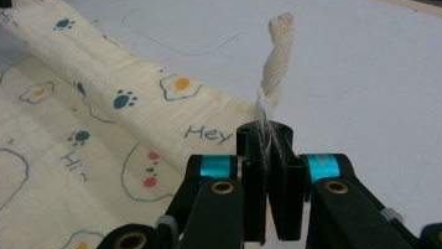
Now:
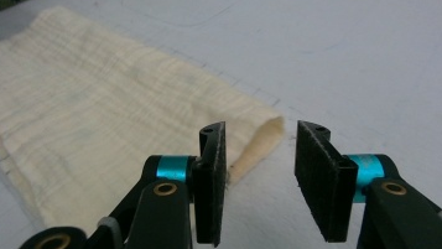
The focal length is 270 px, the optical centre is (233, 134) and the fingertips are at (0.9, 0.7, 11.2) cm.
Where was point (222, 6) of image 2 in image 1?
[229, 34]
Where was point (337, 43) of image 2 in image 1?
[351, 88]
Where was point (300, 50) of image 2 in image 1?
[312, 94]
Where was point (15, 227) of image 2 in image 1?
out of view
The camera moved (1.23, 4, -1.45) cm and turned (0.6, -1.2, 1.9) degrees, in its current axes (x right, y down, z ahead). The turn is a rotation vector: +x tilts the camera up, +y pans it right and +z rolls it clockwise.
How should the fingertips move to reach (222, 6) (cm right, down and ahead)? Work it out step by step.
Match in image 1: (229, 34)
Lens distortion: small
With the camera's turn undone = (229, 34) rotated by (-0.6, 1.2, -1.9) degrees = (231, 37)
Shift in y = 37 - 6 = 31 px
Pixels from centre = 37 - 134 = -97 px
Depth = (focal length * move down - pixels from centre * move ahead) / shift = (270 * 4 - (-97) * (-1.45)) / 31 = (1080 - 140.65) / 31 = 939.35 / 31 = 30.3 cm
Right of the camera = (x - centre x) * depth / focal length = (222 - 233) * 30.3 / 270 = -1.2 cm
Down from the camera = (y - centre y) * depth / focal length = (6 - 134) * 30.3 / 270 = -14.4 cm
Offset = (right, down, depth) - fingertips = (-1.2, -14.4, 30.3) - (0.9, 0.7, 11.2) = (-2.1, -15.1, 19.1) cm
Would closing now pinch that exact spot? no
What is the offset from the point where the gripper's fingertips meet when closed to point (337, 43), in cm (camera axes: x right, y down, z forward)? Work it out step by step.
Match in image 1: (351, 88)
Lens distortion: small
With the camera's turn undone = (351, 88) rotated by (-0.6, 1.2, -1.9) degrees = (356, 86)
Shift in y = 86 - 43 = 43 px
Pixels from centre = 86 - 134 = -48 px
Depth = (focal length * move down - pixels from centre * move ahead) / shift = (270 * 4 - (-48) * (-1.45)) / 43 = (1080 - 69.6) / 43 = 1010.4 / 43 = 23.5 cm
Right of the camera = (x - centre x) * depth / focal length = (337 - 233) * 23.5 / 270 = 9.1 cm
Down from the camera = (y - centre y) * depth / focal length = (43 - 134) * 23.5 / 270 = -7.9 cm
Offset = (right, down, depth) - fingertips = (9.1, -7.9, 23.5) - (0.9, 0.7, 11.2) = (8.2, -8.6, 12.3) cm
Would closing now pinch that exact spot? no
